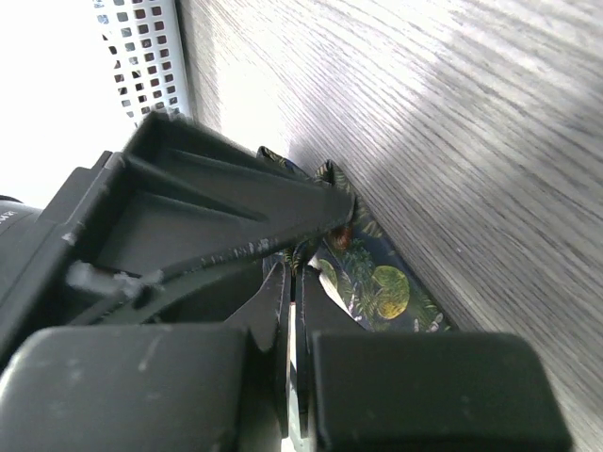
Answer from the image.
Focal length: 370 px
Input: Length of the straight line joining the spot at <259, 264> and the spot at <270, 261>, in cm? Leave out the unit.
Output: 0.8
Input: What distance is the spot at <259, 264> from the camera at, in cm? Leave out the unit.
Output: 19.2
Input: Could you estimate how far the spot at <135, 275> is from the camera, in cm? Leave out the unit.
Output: 11.0
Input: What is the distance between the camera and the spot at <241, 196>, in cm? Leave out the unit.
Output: 13.2
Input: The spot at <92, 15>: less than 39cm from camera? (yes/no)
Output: yes
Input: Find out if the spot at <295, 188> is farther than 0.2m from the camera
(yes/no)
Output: no
